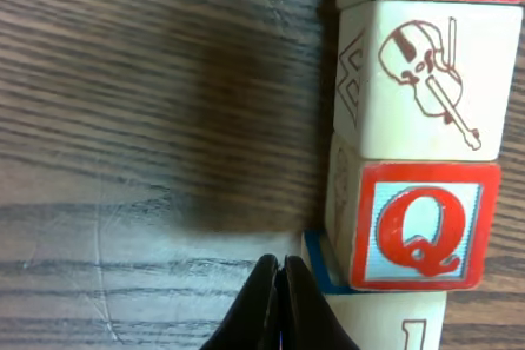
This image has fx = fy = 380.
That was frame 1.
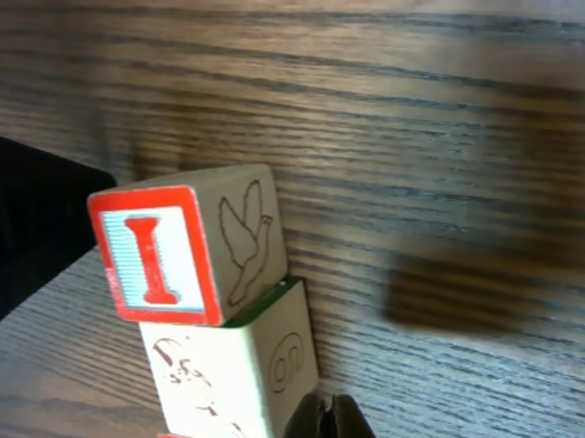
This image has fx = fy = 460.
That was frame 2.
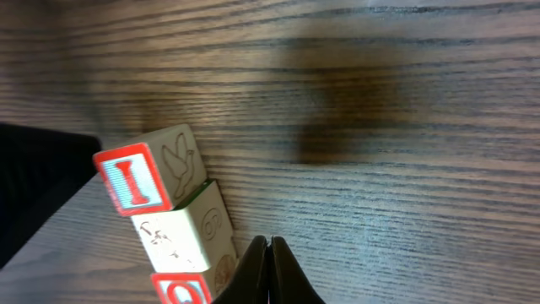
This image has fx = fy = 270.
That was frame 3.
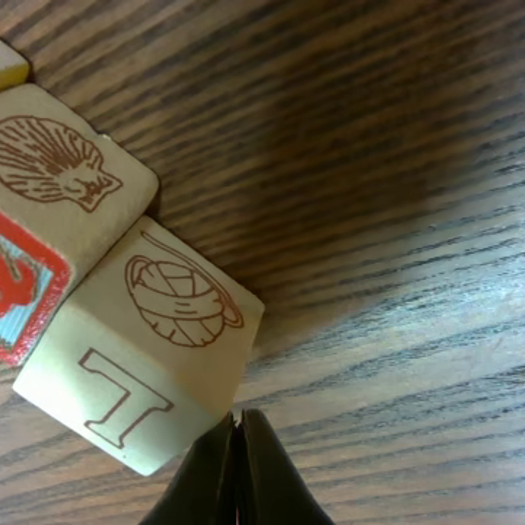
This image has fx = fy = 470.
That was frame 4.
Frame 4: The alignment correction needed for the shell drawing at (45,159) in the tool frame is 30 millimetres left and 55 millimetres up.
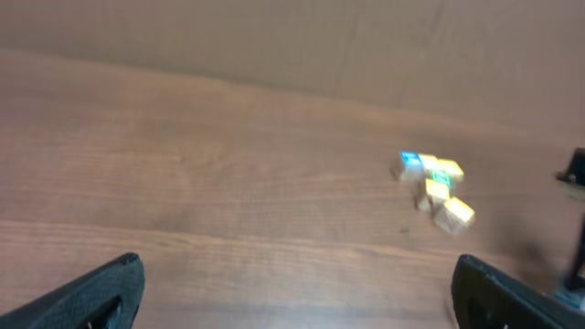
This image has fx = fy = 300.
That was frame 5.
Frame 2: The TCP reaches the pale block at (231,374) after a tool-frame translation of 20 millimetres left, 6 millimetres up and 7 millimetres forward.
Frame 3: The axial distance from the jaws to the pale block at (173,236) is 17 millimetres.
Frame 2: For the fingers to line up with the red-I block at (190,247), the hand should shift 27 millimetres left.
